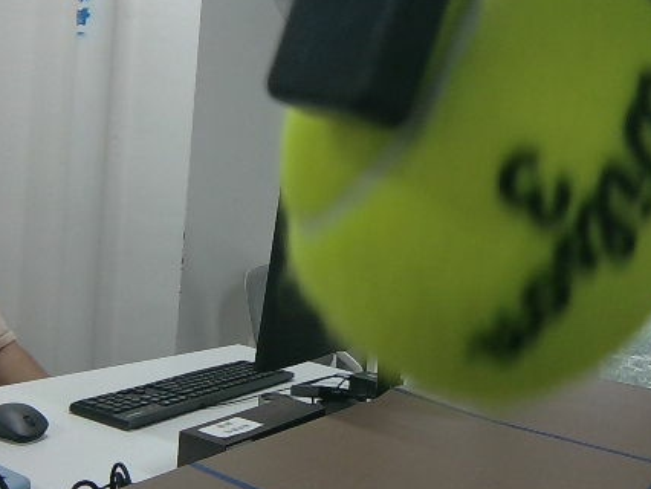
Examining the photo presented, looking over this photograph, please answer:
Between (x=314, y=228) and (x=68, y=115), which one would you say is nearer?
(x=314, y=228)

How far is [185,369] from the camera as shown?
152.1 centimetres

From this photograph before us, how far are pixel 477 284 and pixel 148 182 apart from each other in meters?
2.320

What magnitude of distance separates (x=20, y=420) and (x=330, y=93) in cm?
111.6

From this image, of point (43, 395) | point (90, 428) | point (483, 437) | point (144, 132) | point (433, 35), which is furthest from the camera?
point (144, 132)

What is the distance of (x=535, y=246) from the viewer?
0.092 metres

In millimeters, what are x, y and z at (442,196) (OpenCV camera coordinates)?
(15, -6, 90)

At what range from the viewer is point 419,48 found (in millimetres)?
84

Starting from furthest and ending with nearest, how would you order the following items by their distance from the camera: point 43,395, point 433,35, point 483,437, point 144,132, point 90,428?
point 144,132 → point 43,395 → point 90,428 → point 483,437 → point 433,35

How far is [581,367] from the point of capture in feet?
0.335

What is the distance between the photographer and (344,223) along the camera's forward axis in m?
0.097

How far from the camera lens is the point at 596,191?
9.3 centimetres

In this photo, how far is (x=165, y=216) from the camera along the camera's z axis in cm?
229.1

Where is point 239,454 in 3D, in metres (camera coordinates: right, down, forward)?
(-0.094, 0.231, 0.790)

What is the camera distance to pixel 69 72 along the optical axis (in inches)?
96.52

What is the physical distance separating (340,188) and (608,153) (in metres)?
0.037

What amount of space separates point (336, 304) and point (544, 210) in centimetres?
3.2

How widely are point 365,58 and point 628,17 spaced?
4.0 centimetres

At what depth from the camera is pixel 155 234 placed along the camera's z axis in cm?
231.1

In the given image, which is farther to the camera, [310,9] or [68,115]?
[68,115]

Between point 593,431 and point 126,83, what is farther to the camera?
point 126,83

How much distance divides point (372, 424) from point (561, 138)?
33.90 inches

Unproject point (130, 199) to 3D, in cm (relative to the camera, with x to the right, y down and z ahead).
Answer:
(-63.2, -14.7, 236.4)
